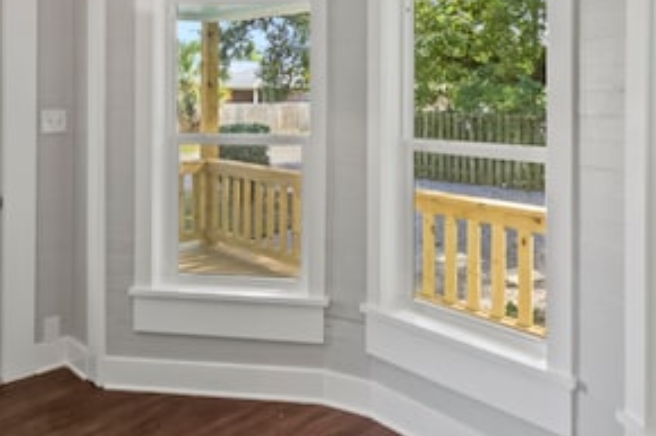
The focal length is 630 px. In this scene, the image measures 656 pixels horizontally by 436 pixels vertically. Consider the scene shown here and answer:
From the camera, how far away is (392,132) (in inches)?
105

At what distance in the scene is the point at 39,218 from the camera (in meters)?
3.30

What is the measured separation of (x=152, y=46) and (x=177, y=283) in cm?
116

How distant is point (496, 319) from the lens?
8.37ft

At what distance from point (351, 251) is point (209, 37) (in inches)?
48.8

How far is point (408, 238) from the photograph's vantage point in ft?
9.09

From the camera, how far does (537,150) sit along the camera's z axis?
2.22m

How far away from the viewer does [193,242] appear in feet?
10.5

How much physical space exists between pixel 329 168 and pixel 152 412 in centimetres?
133

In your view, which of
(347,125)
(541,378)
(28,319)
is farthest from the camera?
(28,319)

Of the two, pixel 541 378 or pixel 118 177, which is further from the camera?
pixel 118 177

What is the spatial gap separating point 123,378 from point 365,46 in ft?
6.43

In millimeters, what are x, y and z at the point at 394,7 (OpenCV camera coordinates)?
(288, -907, 2584)

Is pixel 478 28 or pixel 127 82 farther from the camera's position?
pixel 127 82

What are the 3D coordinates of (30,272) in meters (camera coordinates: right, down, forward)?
(-1.47, 0.24, 3.30)

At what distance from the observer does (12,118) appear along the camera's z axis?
310cm

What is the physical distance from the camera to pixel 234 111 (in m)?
3.03

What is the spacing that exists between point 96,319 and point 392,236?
1544 millimetres

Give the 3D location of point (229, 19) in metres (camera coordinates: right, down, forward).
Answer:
(-0.47, -0.97, 2.96)

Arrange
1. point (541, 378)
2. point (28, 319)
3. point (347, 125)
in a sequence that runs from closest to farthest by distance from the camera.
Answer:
point (541, 378)
point (347, 125)
point (28, 319)

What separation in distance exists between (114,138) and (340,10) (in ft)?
4.19

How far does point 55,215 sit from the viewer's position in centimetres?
335

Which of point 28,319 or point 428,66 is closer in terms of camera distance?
point 428,66
